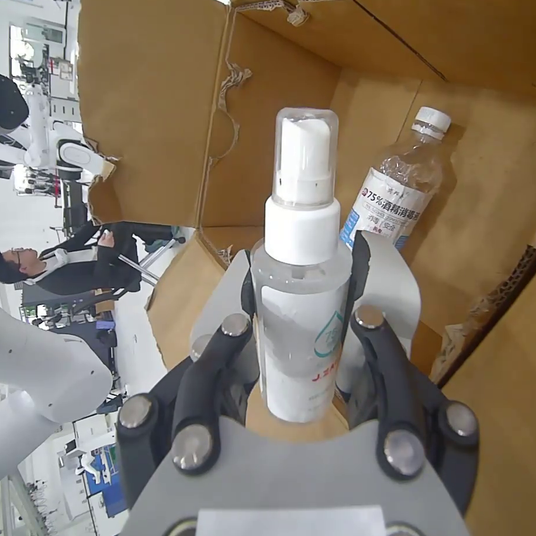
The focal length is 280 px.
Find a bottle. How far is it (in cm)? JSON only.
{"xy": [301, 264], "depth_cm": 9.1}
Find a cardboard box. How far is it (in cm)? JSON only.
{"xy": [535, 67], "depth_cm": 15.5}
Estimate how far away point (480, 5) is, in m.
0.119
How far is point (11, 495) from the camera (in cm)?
407.3
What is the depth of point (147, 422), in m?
0.065
